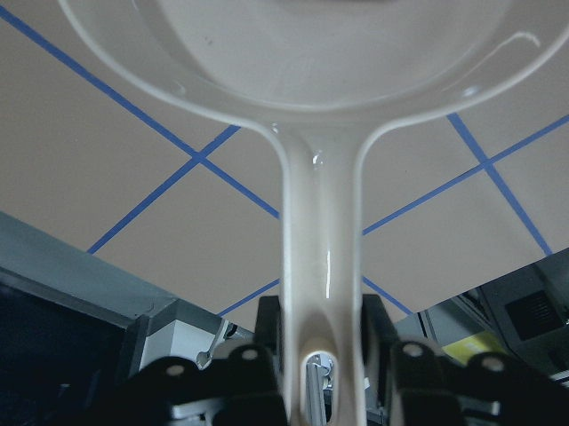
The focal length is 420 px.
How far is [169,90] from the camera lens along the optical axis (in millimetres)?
166

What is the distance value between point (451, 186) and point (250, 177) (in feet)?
0.810

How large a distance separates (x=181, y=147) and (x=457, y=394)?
0.415m

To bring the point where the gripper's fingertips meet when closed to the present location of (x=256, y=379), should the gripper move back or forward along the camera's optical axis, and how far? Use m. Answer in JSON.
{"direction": "back", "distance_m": 0.066}

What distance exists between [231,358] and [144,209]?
446mm

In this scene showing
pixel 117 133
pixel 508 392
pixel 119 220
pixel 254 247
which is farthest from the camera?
pixel 254 247

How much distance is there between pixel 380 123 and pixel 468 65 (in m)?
0.071

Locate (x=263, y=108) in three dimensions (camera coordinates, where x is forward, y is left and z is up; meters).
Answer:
(0.183, 0.012, 0.045)

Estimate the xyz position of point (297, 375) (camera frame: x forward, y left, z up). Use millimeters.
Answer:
(147, -2, -58)

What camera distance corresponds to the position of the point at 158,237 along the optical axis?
1.810ft

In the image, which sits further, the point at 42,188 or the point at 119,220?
the point at 119,220

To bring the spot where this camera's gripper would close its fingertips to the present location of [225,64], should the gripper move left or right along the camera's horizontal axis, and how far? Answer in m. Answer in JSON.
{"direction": "left", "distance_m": 0.043}

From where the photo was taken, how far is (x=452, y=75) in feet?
0.643

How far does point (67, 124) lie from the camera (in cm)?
42.5

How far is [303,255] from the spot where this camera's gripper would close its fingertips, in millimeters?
25

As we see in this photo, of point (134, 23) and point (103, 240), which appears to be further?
point (103, 240)

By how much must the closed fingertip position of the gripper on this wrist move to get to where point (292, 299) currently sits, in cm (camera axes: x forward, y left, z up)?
(-0.9, 1.1, 0.7)

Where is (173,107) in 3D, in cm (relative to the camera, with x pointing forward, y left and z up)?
(41.8, 11.9, 10.5)

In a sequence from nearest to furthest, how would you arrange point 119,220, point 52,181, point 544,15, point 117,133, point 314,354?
point 314,354
point 544,15
point 117,133
point 52,181
point 119,220

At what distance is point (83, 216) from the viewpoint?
1.699ft

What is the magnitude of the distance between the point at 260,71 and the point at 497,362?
6.31 inches

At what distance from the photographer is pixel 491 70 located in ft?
0.596

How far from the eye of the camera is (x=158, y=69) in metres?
0.182

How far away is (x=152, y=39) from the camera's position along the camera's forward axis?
0.188 m

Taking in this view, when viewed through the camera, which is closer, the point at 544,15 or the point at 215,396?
the point at 215,396

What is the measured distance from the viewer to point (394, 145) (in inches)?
18.31

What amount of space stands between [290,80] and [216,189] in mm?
309
